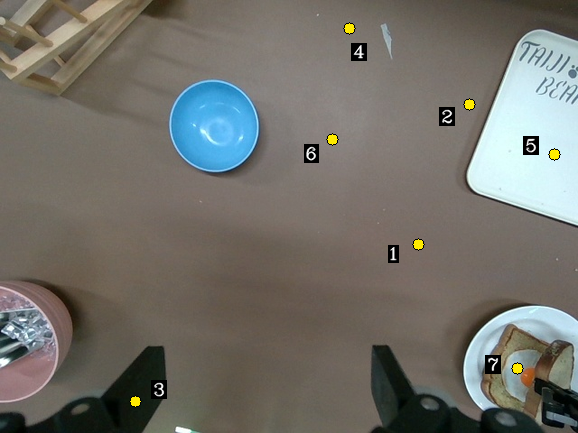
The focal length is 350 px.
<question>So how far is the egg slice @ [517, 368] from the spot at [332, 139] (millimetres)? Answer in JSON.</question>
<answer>{"value_mm": 493}</answer>
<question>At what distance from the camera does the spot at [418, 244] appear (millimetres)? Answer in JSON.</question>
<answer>{"value_mm": 594}</answer>
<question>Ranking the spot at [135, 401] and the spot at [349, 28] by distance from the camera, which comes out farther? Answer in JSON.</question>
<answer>{"value": "spot at [349, 28]"}</answer>
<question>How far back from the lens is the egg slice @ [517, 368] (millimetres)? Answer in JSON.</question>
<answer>{"value_mm": 583}</answer>
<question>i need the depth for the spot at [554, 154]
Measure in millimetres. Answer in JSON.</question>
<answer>{"value_mm": 562}</answer>
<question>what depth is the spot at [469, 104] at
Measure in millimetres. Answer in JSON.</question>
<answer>{"value_mm": 553}</answer>
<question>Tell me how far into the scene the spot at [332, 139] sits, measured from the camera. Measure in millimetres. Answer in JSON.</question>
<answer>{"value_mm": 566}</answer>
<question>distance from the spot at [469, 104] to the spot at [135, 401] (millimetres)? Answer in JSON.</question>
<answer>{"value_mm": 602}</answer>
